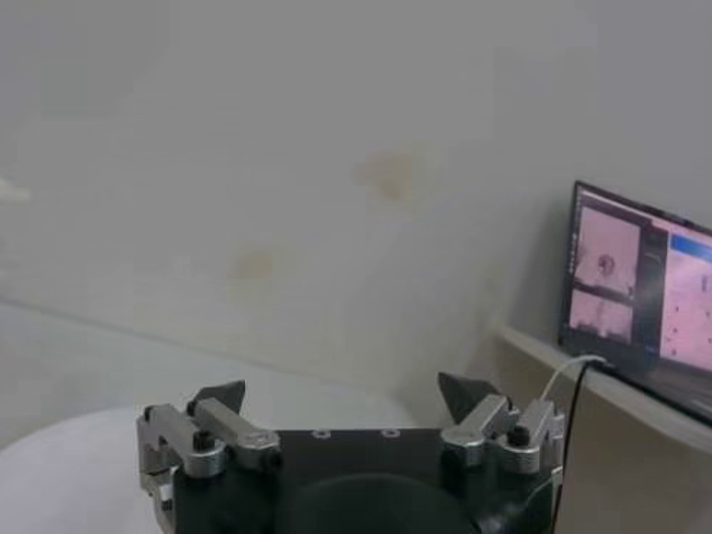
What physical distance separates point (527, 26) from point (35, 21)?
710mm

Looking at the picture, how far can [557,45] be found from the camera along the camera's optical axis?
2.549 feet

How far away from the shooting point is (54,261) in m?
0.636

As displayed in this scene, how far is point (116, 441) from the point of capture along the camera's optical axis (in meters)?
0.369

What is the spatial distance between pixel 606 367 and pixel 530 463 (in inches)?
20.01

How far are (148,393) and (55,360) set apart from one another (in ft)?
0.375

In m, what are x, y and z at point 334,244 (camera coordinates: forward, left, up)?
(0.727, 0.034, 0.034)

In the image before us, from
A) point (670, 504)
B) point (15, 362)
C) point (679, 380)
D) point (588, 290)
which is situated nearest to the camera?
point (15, 362)

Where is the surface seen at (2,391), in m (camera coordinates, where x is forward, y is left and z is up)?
(0.411, 0.325, -0.114)

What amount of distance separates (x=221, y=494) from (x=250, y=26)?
0.689m

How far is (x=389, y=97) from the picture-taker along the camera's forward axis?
725 millimetres

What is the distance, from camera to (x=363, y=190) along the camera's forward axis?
28.74 inches

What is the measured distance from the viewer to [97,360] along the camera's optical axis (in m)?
0.533

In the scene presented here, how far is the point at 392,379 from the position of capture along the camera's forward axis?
771 millimetres

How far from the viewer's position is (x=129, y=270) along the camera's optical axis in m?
0.662

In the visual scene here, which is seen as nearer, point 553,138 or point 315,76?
point 315,76

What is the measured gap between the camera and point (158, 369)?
0.565 meters

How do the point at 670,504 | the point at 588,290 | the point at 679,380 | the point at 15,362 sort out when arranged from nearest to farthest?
the point at 15,362 < the point at 679,380 < the point at 588,290 < the point at 670,504

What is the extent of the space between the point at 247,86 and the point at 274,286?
11.56 inches

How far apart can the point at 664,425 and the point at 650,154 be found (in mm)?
536

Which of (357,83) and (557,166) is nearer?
(357,83)

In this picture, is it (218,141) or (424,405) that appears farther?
(424,405)

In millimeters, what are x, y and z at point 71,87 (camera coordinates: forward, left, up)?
(628, 389, 245)
